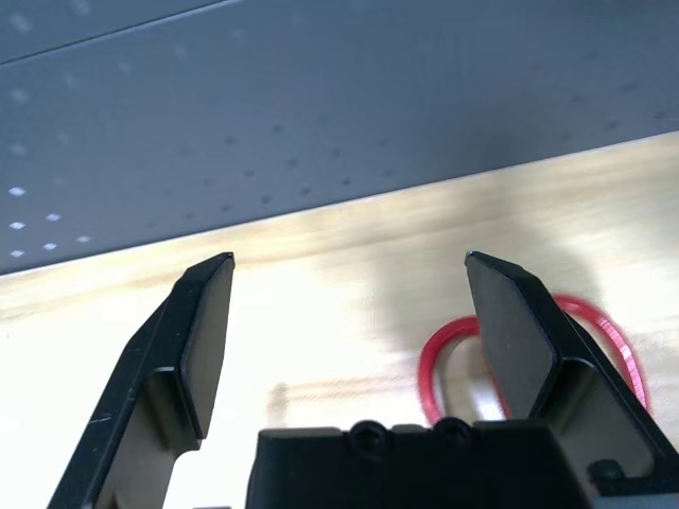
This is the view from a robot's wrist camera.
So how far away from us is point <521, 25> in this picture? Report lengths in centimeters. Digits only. 15.6
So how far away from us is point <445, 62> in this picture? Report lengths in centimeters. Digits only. 16.7
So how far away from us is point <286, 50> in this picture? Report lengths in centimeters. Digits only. 15.6
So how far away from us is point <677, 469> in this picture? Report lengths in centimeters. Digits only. 6.4
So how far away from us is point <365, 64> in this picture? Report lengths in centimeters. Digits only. 16.5
